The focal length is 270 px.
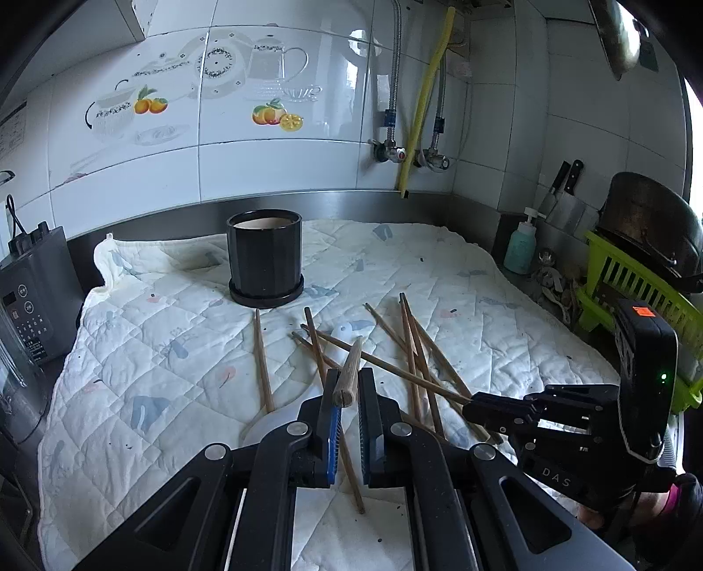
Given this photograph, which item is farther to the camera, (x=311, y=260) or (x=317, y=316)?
(x=311, y=260)

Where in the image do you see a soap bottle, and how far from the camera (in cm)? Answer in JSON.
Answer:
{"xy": [521, 248], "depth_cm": 52.6}

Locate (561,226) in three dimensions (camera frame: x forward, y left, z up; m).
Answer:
(0.599, -0.620, 0.233)

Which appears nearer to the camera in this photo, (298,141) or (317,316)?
(317,316)

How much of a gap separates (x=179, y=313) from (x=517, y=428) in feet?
1.282

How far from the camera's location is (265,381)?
0.784 feet

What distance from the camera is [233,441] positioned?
0.610 ft

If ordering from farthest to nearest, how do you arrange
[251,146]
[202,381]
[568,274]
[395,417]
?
1. [568,274]
2. [251,146]
3. [202,381]
4. [395,417]

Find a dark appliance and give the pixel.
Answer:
(31, 290)

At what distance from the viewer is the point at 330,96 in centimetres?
41.2

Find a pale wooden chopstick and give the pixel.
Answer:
[352,367]

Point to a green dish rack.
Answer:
(633, 281)

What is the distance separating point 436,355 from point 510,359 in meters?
0.104

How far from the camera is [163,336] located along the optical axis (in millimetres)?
273

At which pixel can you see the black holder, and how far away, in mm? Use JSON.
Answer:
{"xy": [265, 259], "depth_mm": 318}

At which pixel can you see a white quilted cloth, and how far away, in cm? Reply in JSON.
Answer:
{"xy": [154, 352], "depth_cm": 24.9}

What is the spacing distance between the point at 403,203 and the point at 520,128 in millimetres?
394

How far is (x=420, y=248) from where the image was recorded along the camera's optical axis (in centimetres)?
55.7

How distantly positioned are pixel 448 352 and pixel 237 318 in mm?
260

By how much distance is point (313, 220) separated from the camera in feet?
1.696

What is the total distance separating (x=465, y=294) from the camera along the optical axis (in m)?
0.419

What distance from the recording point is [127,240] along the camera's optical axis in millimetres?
339

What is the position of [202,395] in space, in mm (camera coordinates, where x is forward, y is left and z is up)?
(217, 141, -85)
